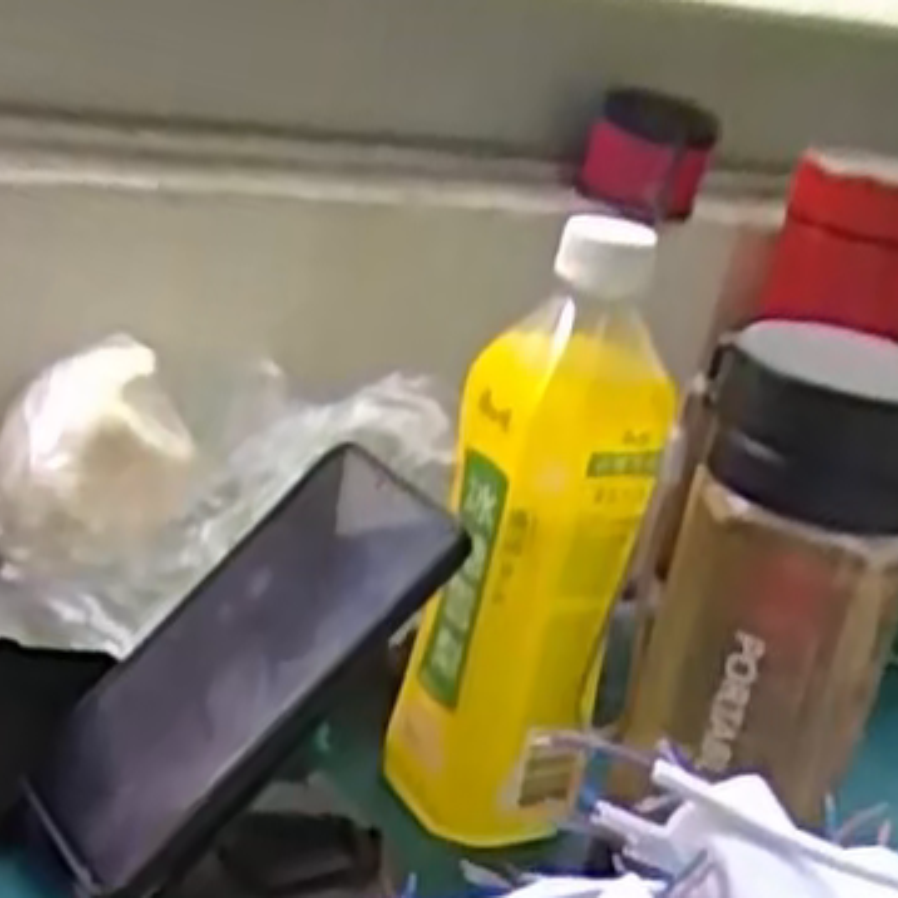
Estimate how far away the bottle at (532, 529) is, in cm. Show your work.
Edges: (617, 219), (452, 843)
Physical span ≈ 22.3 cm
Span in the image = √((617 - 452)² + (843 - 219)²) = 645 px
Focal length ≈ 1710 px
Distance from the camera = focal length · physical span / span in the image = 1710 · 22.3 / 645 = 59.1 cm
